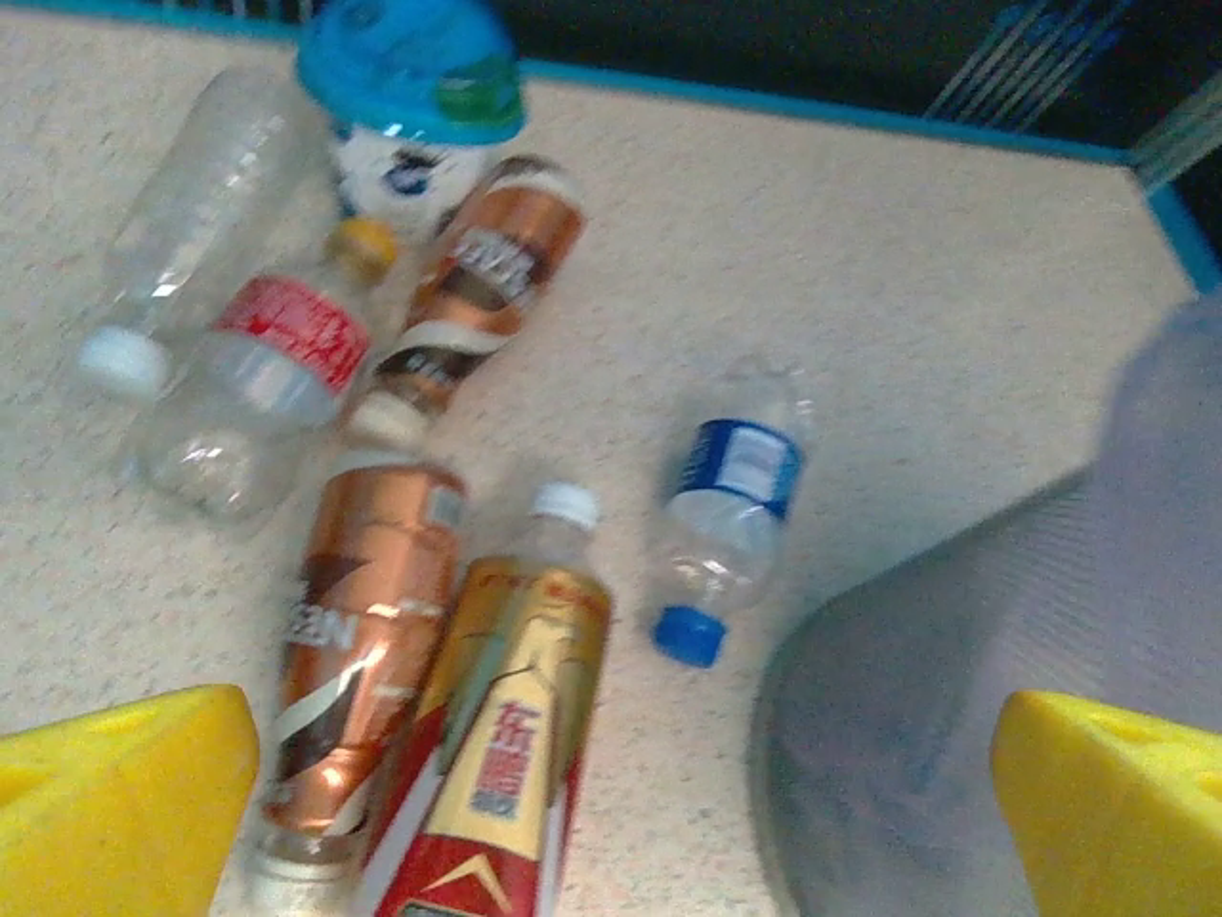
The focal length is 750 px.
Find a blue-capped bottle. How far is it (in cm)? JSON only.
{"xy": [728, 511], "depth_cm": 34.1}
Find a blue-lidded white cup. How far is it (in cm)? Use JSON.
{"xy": [417, 85], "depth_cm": 31.6}
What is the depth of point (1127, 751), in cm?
7.2
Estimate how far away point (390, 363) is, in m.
0.336
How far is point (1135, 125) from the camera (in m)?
0.704
